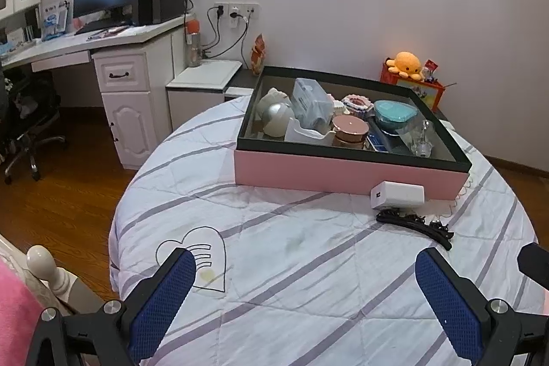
Prompt: Mirror this picture across its horizontal midline: is the teal container at [394, 114] now right or left of centre?
Response: right

Prompt: A curtain is raised over the photo from its bottom edge. Which of the orange plush octopus at [409, 64] or the white charger at [397, 194] gets covered first?
Response: the white charger

Prompt: Would an on-camera flash light the black hair clip at [415, 226] less strongly than the orange plush octopus at [409, 64]?
Response: no

Prompt: Suppose the teal container at [394, 114] gets bumped rightward in the photo. Does that move it toward the centre?
Response: no

Prompt: Scrolling through this picture from its lower end, which of the black hair clip at [415, 226] or the orange plush octopus at [409, 64] do you come across first?
Response: the black hair clip

Prompt: After turning this image 90 degrees to the left, is the black hair clip at [415, 226] in the top or bottom half?
Response: top

